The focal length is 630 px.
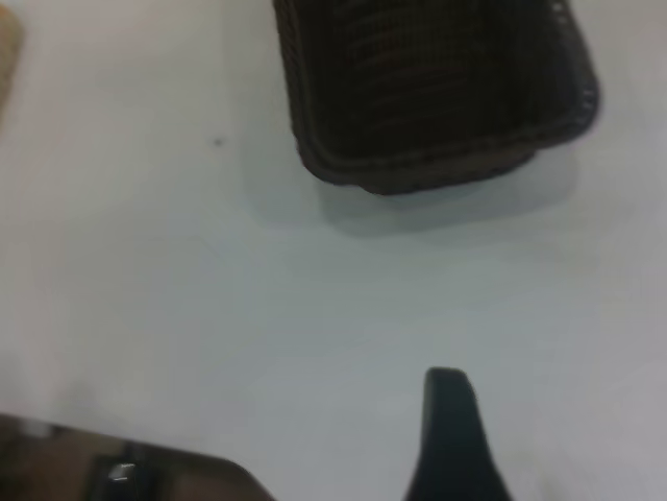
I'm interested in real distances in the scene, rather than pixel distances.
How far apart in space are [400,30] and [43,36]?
33.7 centimetres

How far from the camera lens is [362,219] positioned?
0.500m

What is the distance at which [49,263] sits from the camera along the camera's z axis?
522 mm

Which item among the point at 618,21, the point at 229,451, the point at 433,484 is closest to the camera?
the point at 433,484

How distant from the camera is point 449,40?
1.762 ft

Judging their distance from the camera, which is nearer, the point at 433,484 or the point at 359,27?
the point at 433,484

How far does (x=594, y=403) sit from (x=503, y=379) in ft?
0.196

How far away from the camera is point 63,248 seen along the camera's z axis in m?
0.525

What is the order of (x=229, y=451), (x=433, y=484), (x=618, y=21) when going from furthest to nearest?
1. (x=618, y=21)
2. (x=229, y=451)
3. (x=433, y=484)

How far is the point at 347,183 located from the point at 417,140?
12.4cm

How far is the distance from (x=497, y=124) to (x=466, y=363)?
7.53 inches

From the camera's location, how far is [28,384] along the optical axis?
49.1 cm

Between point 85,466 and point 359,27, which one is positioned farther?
point 359,27

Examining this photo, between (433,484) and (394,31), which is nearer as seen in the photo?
(433,484)

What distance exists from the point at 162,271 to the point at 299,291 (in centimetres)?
11.3

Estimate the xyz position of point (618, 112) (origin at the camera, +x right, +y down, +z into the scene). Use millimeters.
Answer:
(229, -113, 504)

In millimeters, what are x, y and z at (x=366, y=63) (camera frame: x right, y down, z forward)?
(33, -163, 539)

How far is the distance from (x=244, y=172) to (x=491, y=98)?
0.687ft

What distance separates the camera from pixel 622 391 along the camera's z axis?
43.0 centimetres

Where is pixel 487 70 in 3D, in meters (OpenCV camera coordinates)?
(0.130, -0.152, 0.522)

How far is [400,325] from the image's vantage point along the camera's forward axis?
0.466m

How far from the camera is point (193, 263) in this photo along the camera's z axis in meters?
0.506

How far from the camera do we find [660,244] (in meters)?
0.462
